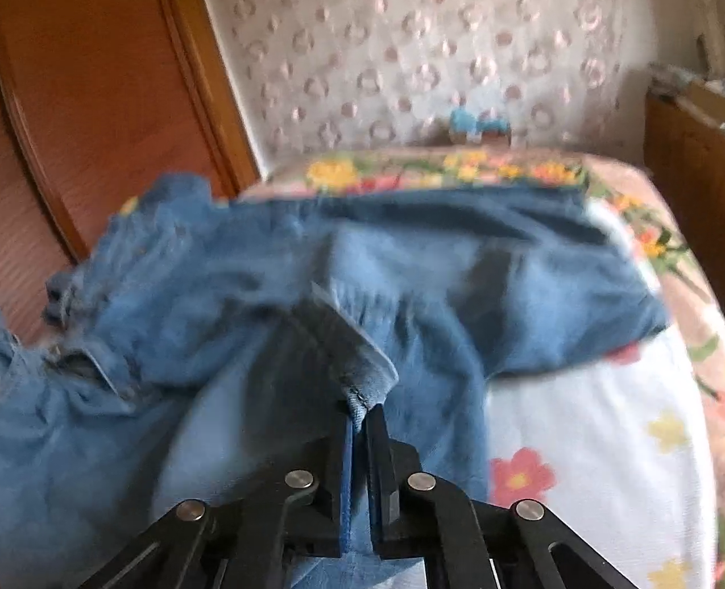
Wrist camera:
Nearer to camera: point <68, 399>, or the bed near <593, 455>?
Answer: The bed near <593, 455>
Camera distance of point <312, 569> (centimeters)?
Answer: Approx. 10.5 cm
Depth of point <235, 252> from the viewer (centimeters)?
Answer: Approx. 33.9 cm
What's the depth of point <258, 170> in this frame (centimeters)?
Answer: Approx. 227.2 cm
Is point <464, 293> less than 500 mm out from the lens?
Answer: Yes
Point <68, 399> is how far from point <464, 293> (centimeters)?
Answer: Approx. 30.6 cm
